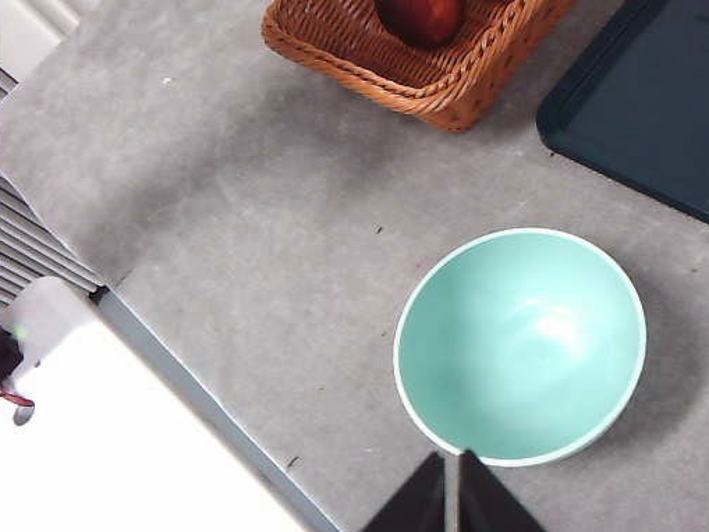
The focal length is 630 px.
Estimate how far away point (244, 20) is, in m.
0.567
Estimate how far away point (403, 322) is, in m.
0.316
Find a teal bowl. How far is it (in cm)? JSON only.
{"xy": [518, 340], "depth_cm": 34.7}
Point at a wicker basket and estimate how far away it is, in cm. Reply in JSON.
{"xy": [330, 31], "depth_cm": 47.9}
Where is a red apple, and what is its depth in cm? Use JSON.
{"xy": [424, 17], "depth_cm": 42.5}
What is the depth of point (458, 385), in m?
0.337
